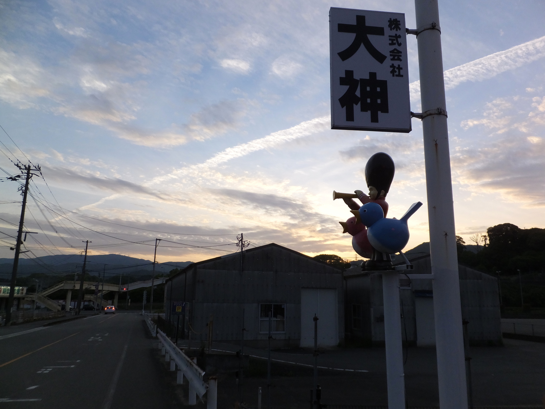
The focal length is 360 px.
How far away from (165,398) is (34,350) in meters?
11.6

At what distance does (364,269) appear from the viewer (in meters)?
4.69

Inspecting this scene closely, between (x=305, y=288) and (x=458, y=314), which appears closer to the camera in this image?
(x=458, y=314)

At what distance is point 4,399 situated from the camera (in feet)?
28.0

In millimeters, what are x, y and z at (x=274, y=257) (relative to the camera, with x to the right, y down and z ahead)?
(96, 3253, 22344)

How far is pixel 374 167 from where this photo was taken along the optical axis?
496 cm

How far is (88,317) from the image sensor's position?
165 ft

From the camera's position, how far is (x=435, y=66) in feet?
13.8

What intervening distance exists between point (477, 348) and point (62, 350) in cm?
2264

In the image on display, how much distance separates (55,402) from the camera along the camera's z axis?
27.6ft

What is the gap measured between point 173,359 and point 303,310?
1194 centimetres

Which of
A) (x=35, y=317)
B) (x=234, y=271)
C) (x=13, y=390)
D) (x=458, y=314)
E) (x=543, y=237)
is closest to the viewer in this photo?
(x=458, y=314)

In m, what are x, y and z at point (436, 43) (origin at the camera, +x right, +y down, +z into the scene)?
(1.92, -1.89, 4.25)

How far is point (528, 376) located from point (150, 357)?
49.2ft

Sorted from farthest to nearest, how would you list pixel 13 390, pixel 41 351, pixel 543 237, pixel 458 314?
pixel 543 237, pixel 41 351, pixel 13 390, pixel 458 314

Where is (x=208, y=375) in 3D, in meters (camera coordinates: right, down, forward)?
(-2.27, 6.03, 12.78)

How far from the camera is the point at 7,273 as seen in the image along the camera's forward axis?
5506cm

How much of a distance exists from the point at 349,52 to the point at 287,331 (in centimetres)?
1974

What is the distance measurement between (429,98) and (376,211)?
145cm

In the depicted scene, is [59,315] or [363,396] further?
[59,315]

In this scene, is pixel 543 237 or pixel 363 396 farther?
pixel 543 237

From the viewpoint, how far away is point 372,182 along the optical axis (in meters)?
5.02

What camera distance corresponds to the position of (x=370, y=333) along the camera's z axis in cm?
2233
